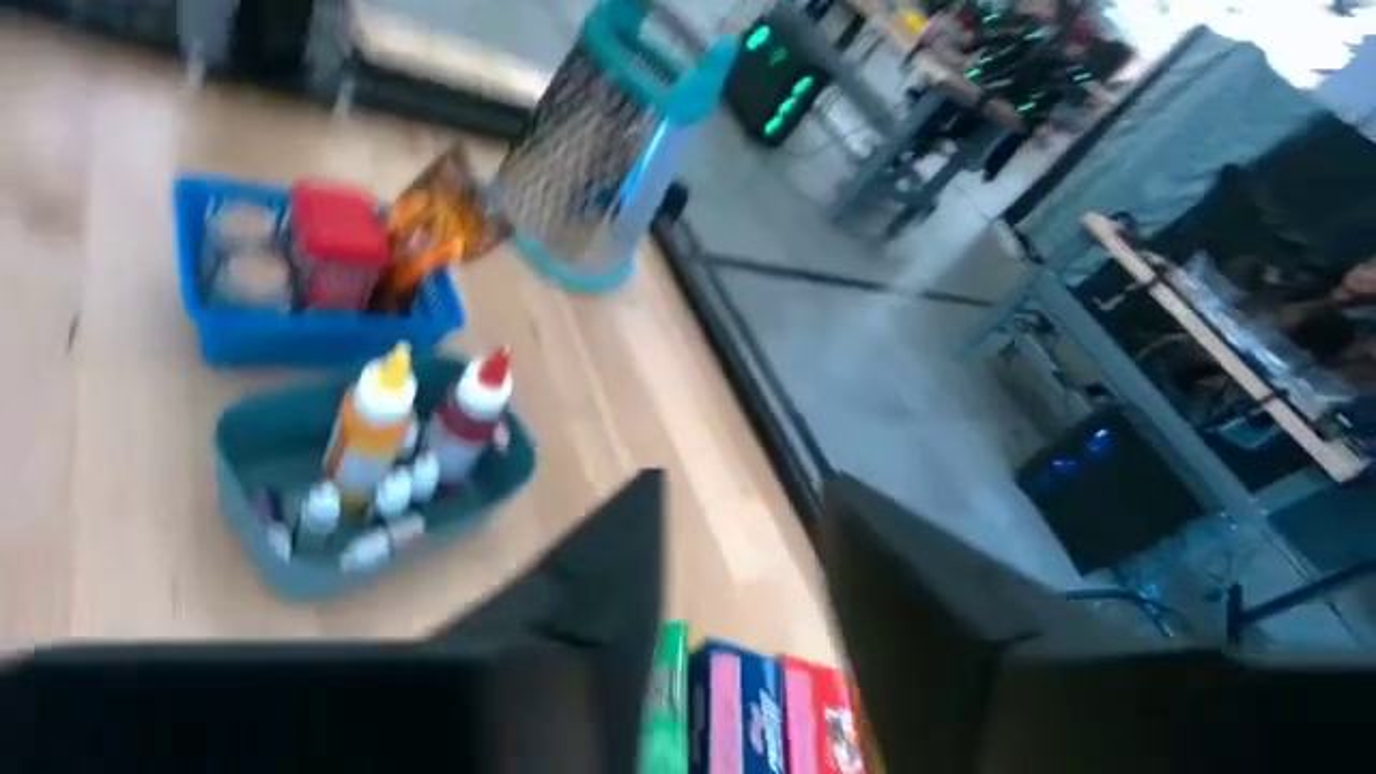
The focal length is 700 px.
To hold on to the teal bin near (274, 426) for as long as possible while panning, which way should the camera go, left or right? Left.
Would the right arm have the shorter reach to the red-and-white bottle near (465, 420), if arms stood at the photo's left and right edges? No.
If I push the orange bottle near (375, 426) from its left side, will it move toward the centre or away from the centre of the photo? Toward the centre.
